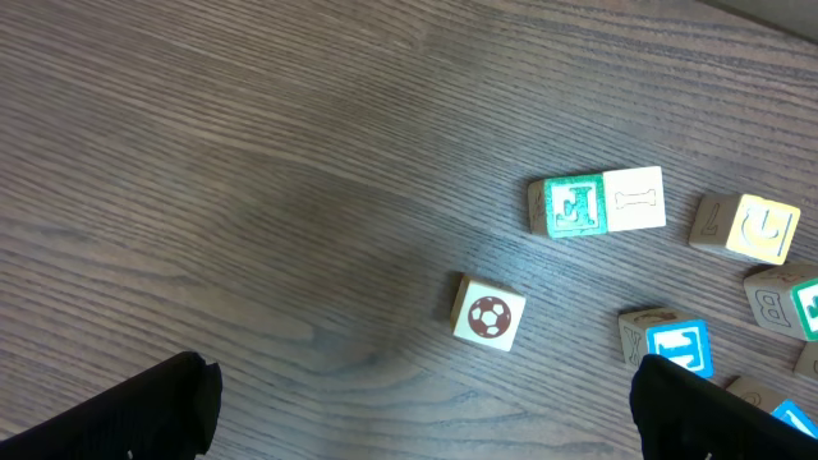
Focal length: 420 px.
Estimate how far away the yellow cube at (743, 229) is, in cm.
21.3
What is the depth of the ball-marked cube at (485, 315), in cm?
21.3
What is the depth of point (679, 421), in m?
0.073
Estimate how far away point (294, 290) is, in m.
0.242
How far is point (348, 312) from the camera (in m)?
0.242
